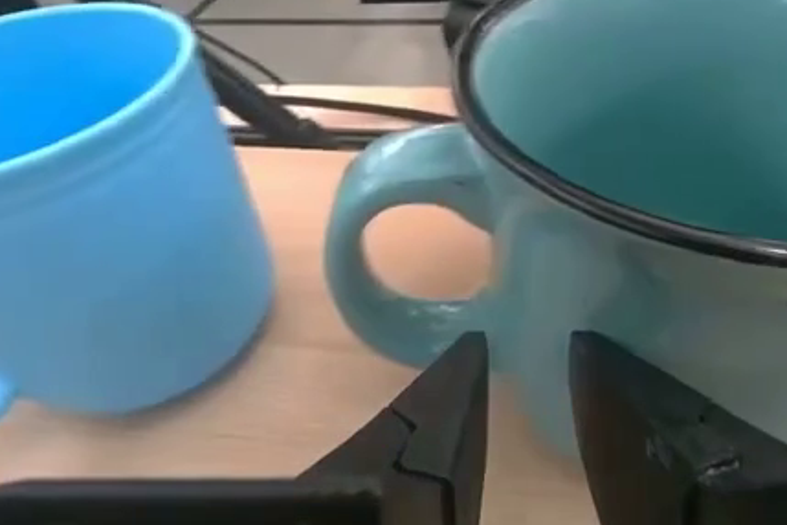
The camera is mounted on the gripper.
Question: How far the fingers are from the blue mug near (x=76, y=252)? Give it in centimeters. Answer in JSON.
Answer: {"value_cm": 9.6}

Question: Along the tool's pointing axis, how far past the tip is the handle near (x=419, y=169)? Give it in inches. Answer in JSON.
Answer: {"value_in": 1.3}

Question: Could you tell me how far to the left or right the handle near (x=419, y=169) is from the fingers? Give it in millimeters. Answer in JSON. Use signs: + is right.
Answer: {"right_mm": -22}

